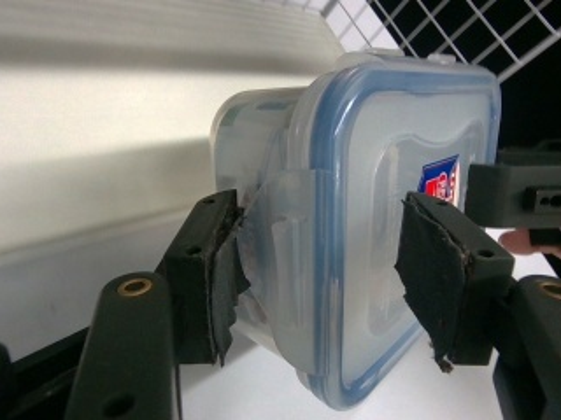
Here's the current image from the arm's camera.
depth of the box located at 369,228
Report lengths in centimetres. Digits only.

9.7

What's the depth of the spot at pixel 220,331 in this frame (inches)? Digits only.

3.2

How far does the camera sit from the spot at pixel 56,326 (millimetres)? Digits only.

137

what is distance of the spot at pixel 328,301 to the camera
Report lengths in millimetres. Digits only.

89

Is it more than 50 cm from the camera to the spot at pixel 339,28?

no

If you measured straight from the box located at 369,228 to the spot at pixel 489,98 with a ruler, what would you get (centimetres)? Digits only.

10.9

